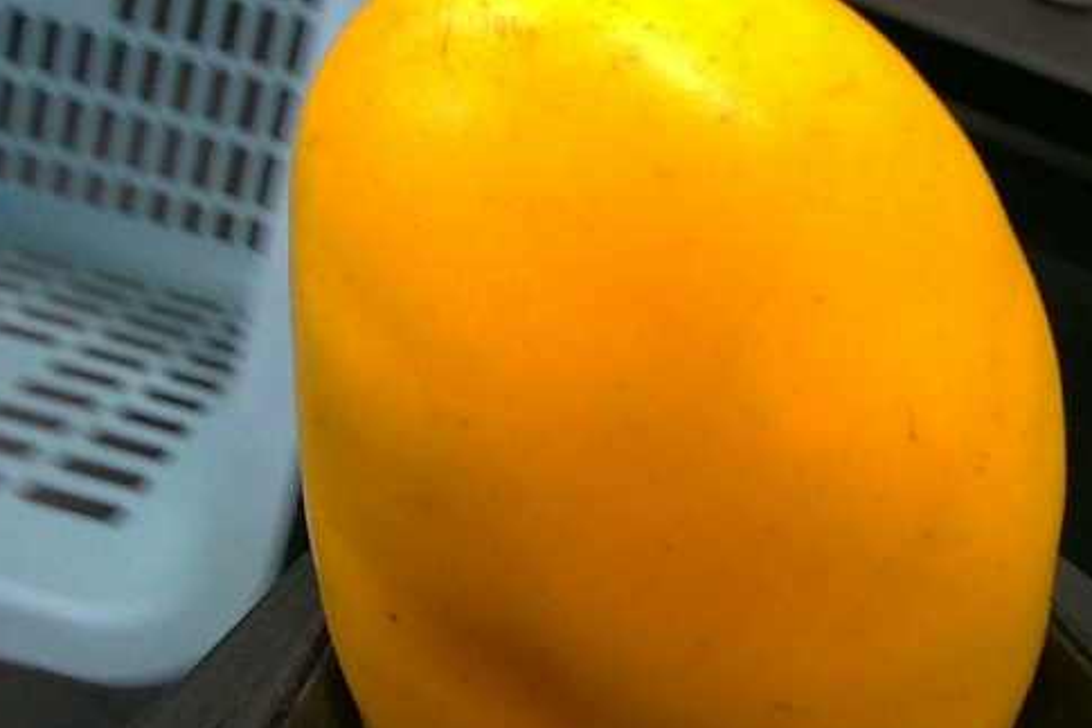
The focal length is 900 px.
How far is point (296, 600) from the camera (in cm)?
7.2
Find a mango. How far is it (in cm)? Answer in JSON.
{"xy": [667, 357], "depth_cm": 5.7}
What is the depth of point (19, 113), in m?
0.362
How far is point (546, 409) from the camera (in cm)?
5.7
